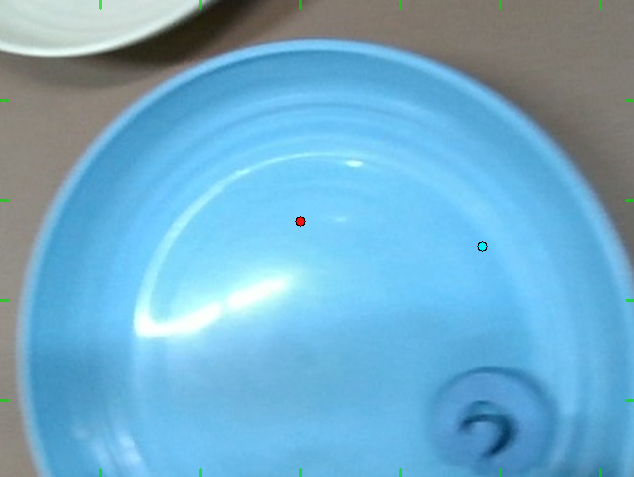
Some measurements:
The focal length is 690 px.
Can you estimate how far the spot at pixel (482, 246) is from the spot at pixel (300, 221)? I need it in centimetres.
6.0 cm
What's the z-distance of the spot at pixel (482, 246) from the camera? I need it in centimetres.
20.7 cm
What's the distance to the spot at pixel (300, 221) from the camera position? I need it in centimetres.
22.9 cm
